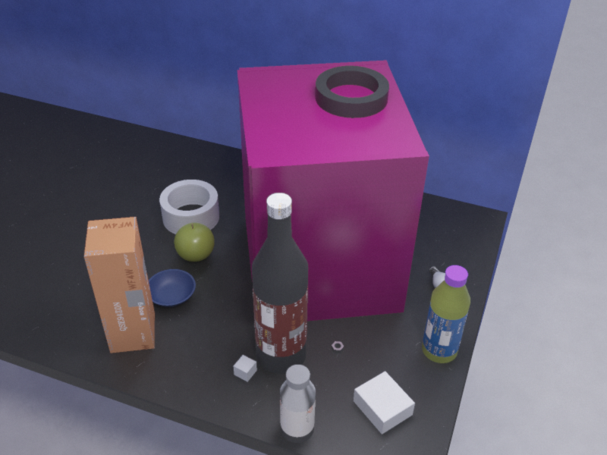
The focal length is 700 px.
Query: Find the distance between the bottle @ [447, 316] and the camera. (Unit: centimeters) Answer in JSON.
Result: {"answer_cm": 98.7}
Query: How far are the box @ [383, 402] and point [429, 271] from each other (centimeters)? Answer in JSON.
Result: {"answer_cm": 29.0}
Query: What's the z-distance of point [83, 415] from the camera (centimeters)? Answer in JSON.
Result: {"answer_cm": 173.2}
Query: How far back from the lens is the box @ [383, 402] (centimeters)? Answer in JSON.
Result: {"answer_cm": 96.7}
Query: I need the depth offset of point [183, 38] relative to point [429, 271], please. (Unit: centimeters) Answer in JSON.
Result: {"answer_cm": 31.8}
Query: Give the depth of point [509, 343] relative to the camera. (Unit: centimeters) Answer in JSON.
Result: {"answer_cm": 191.8}
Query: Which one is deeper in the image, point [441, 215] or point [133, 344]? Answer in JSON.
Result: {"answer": "point [441, 215]"}
